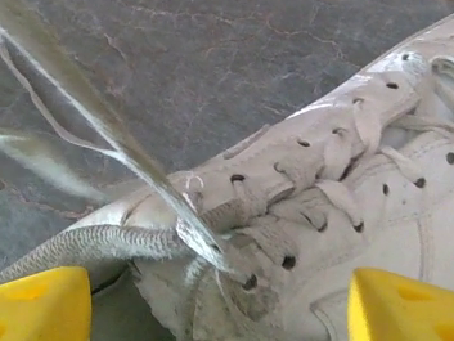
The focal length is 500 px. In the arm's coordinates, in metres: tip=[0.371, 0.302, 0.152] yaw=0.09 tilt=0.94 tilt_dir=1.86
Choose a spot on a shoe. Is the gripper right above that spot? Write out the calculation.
Shoe: pixel (445, 170)
Spot straight below the gripper: (249, 303)
Gap right in the picture ≈ 0.055 m
Gap up in the picture ≈ 0.040 m
Picture right, in the arm's axes = (cos(yaw), sin(yaw)) = (cos(0.09), sin(0.09)) = (0.996, 0.090)
Picture up, in the arm's axes = (-sin(yaw), cos(yaw)) = (-0.090, 0.996)
Move = gap right × picture right + gap up × picture up = 0.055 × (0.996, 0.090) + 0.040 × (-0.090, 0.996) = (0.051, 0.045) m
Target = tip + move = (0.371, 0.302) + (0.051, 0.045) = (0.422, 0.347) m
Length of the move = √(0.051² + 0.045²) = 0.068 m
Lined up (within 0.02 m)? 0.068 ≥ 0.02, so no
